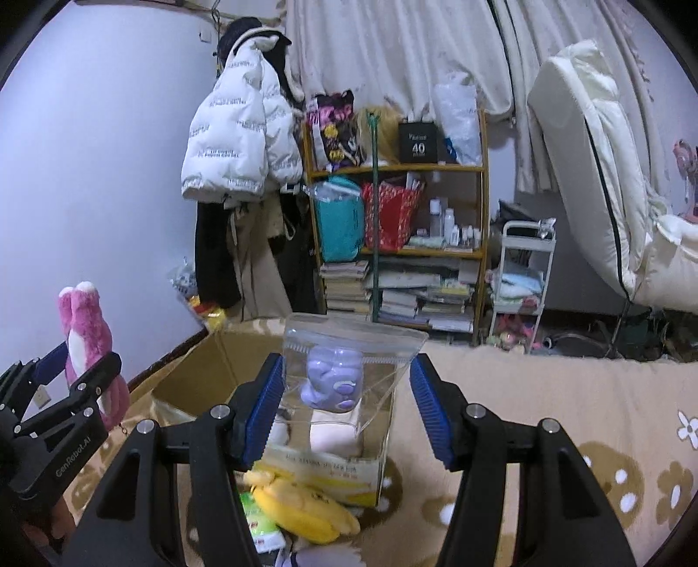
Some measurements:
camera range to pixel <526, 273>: 86.0 cm
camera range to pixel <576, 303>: 104.2 cm
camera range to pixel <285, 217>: 114.4 cm
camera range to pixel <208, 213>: 94.3 cm
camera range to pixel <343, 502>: 21.0 cm
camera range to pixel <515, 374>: 36.2 cm
